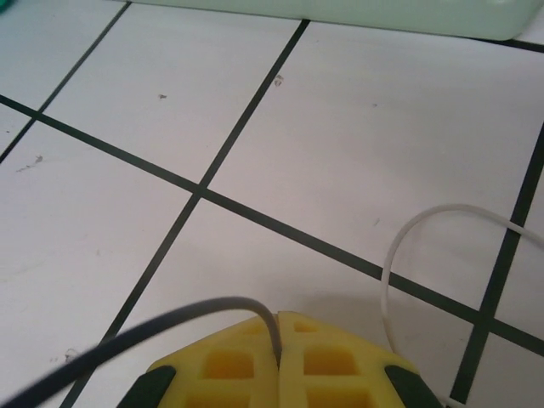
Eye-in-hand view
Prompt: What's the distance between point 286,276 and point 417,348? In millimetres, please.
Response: 43 millimetres

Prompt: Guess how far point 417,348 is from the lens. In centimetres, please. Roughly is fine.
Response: 9 centimetres

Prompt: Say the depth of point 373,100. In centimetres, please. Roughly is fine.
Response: 13 centimetres

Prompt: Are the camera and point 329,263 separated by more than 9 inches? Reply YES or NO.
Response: NO

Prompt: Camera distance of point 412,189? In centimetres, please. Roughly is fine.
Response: 11 centimetres

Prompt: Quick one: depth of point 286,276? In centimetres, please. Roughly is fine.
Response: 11 centimetres

